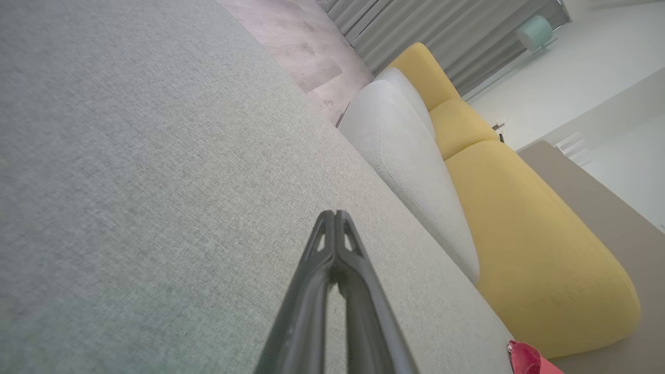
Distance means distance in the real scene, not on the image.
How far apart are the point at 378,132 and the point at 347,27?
3047 millimetres

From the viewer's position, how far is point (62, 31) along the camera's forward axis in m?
0.142

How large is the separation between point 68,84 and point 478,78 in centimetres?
382.3

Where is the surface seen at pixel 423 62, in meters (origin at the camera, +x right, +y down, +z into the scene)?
(0.896, -1.329, 2.464)

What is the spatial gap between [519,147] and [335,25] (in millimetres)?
2578

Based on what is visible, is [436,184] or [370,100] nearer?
[436,184]

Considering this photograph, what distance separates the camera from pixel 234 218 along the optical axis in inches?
6.38

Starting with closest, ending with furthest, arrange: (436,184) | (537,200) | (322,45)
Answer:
(436,184)
(537,200)
(322,45)

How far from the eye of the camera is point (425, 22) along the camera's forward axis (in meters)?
2.915

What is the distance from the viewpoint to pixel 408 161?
2.279 ft

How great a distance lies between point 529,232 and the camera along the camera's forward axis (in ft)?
2.721

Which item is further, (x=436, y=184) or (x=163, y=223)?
(x=436, y=184)

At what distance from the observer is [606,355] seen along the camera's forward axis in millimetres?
690

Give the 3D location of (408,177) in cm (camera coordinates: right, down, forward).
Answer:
(19.4, -5.1, 64.7)

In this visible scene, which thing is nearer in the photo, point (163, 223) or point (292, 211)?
point (163, 223)

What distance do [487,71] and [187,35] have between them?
3.734 metres

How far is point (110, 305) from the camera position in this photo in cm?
10.1

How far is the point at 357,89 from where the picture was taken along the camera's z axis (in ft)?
7.302

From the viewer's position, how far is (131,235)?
0.386 feet

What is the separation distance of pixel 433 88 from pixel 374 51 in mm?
1127

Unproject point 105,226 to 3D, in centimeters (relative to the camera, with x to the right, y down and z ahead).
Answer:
(-10.3, 1.3, 11.2)

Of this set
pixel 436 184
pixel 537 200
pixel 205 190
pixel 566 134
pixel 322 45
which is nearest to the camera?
pixel 205 190

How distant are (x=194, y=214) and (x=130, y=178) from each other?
36 mm
